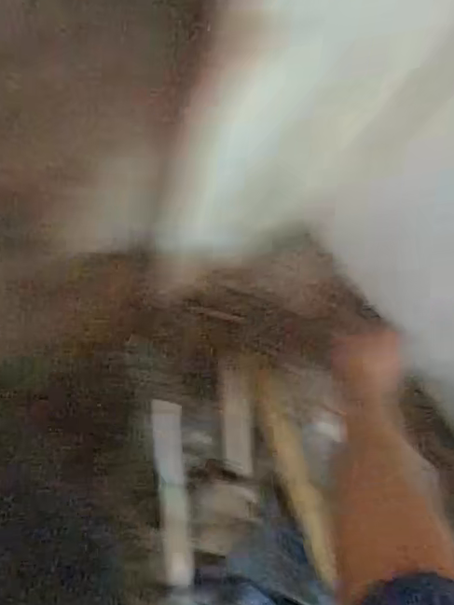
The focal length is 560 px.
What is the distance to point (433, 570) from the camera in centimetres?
59.5

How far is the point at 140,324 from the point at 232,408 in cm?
15.0

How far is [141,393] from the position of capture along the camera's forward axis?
2.184ft

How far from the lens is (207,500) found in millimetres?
654

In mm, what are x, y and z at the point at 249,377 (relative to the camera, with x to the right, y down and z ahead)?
(27, 91, 680)

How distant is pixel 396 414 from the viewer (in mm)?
675

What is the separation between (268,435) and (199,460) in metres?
0.090

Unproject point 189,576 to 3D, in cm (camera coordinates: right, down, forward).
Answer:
(-4.3, 32.0, 62.8)

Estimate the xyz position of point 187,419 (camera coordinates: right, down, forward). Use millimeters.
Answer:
(-47, 141, 670)

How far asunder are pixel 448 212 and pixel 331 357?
204mm

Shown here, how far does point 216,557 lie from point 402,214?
17.92 inches

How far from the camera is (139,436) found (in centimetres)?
66.3

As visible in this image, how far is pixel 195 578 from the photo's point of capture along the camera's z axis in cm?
62.9

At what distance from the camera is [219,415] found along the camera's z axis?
2.199 feet

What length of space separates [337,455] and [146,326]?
27.6cm

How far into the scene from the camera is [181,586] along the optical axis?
24.58 inches

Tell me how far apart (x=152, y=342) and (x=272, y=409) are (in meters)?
0.167

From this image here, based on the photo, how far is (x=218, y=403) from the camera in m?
0.671
